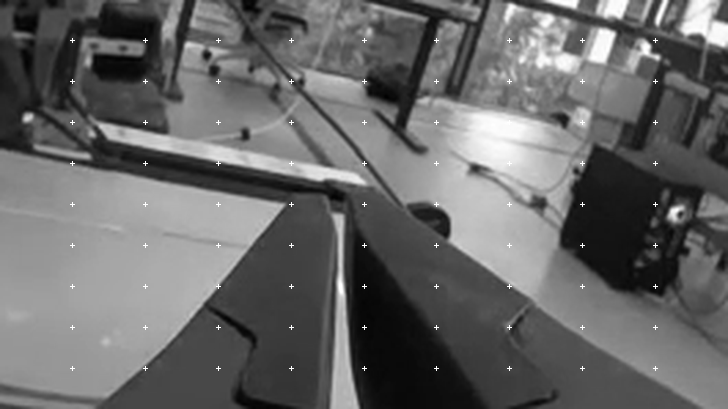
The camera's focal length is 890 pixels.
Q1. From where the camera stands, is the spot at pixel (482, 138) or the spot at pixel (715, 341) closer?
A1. the spot at pixel (715, 341)

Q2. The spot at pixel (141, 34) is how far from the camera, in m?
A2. ~0.66 metres

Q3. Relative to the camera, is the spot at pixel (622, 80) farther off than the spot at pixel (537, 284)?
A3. yes

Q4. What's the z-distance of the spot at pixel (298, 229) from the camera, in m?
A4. ~0.09 metres

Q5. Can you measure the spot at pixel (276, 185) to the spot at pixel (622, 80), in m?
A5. ~4.00 metres

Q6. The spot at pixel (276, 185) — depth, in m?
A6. ~0.82 metres

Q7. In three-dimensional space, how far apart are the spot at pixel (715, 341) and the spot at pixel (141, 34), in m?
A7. ~3.00 metres

